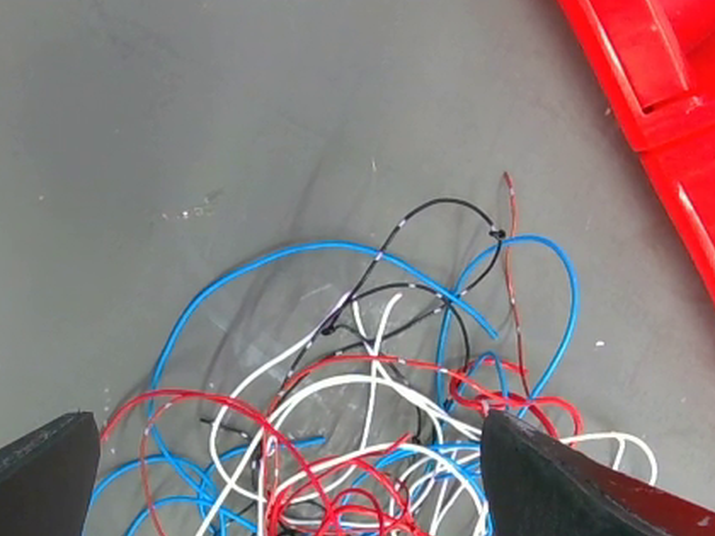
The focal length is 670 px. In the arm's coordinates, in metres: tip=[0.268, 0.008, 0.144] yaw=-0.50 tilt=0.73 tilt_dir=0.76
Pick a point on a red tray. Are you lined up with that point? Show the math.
Red tray: at (692, 22)
Where the gripper would land if lowered vertically: (205, 334)
Gap right in the image: about 0.218 m
Gap up in the image: about 0.131 m
Image right, in the arm's axes = (cos(yaw), sin(yaw)) = (cos(-0.50), sin(-0.50)) = (0.878, -0.479)
Image up, in the arm's axes = (-sin(yaw), cos(yaw)) = (0.479, 0.878)
Move = gap right * image right + gap up * image up = 0.218 * (0.878, -0.479) + 0.131 * (0.479, 0.878) = (0.254, 0.011) m
Target = tip + move = (0.268, 0.008) + (0.254, 0.011) = (0.522, 0.019) m
Distance to move = sqrt(0.254^2 + 0.011^2) = 0.254 m
Lined up (within 0.02 m)? 0.254 >= 0.02, so no
